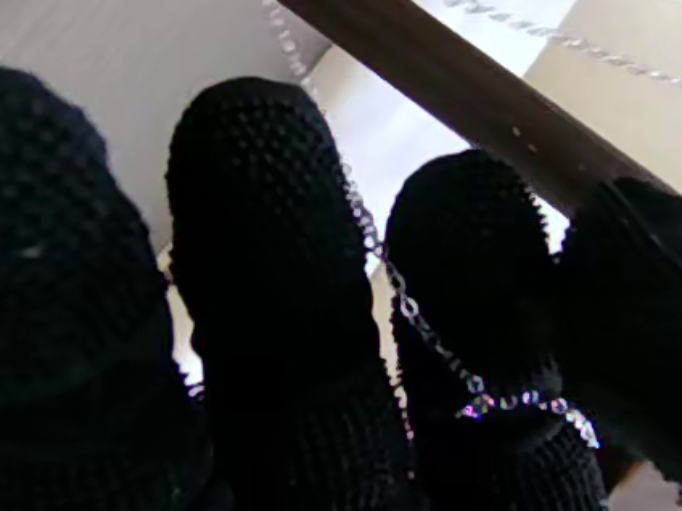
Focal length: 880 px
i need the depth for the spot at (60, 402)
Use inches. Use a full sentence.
The depth of the spot at (60, 402) is 2.5 in.
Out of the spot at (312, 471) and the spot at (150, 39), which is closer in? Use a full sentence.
When the spot at (312, 471) and the spot at (150, 39) are compared by distance to the camera, the closer is the spot at (312, 471).
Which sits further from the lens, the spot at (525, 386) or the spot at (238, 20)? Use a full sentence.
For the spot at (238, 20) versus the spot at (525, 386), the deeper object is the spot at (238, 20).
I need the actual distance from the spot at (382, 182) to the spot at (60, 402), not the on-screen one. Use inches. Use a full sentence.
Between the spot at (382, 182) and the spot at (60, 402), the distance is 10.9 in.
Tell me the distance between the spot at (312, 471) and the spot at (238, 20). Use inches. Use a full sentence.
From the spot at (312, 471) to the spot at (238, 20) it is 10.2 in.
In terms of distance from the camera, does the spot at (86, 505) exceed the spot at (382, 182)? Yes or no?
no
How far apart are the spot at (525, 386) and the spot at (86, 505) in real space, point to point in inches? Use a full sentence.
Measured in 3D, the distance from the spot at (525, 386) to the spot at (86, 505) is 1.9 in.
